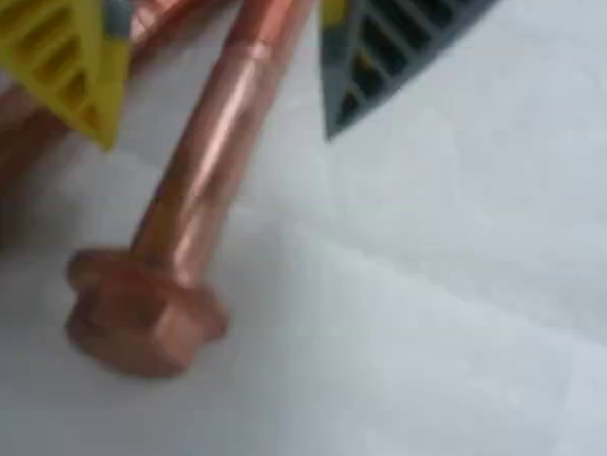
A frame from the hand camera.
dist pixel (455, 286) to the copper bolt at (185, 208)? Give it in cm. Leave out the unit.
8.2
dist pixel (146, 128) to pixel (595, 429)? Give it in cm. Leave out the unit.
17.3
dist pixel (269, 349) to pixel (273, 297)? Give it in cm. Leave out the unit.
1.7
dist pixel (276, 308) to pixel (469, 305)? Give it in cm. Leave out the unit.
5.8
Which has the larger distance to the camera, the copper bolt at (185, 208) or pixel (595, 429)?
pixel (595, 429)
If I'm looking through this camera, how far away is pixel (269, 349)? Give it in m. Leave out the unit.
0.148
